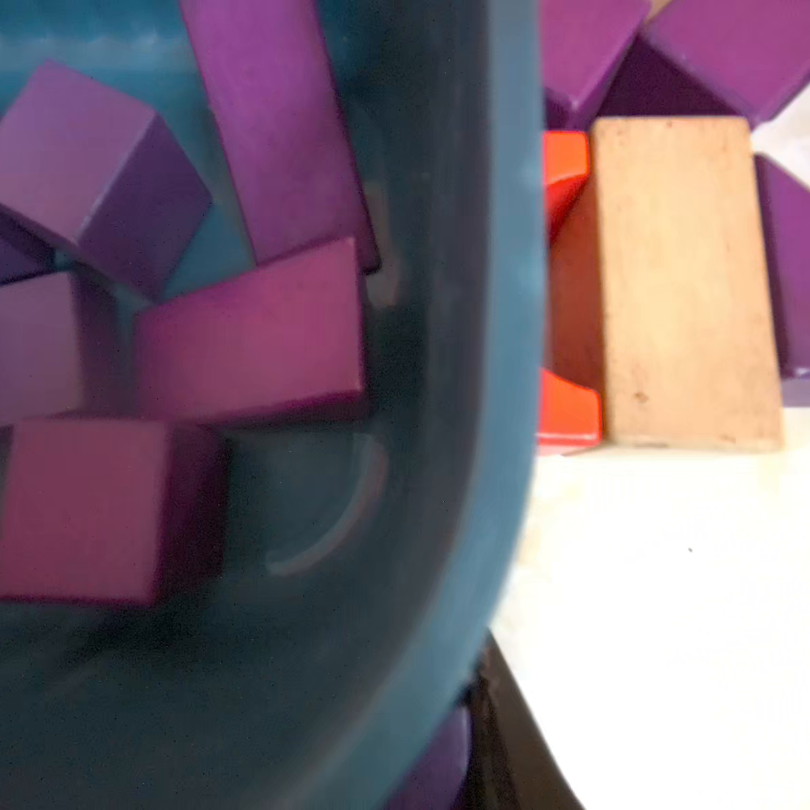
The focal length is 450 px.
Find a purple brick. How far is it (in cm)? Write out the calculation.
Pixel: (257, 43)
Edge pixels: (223, 148), (344, 117)
Size in pixels = √((344 − 223)² + (148 − 117)²) = 125 px
Actual size ≈ 2.8 cm
Depth = focal length × actual size ÷ size in pixels = 450 × 2.8 ÷ 125 = 10.1 cm
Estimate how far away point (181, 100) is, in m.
0.123
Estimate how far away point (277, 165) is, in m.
0.102
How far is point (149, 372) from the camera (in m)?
0.103
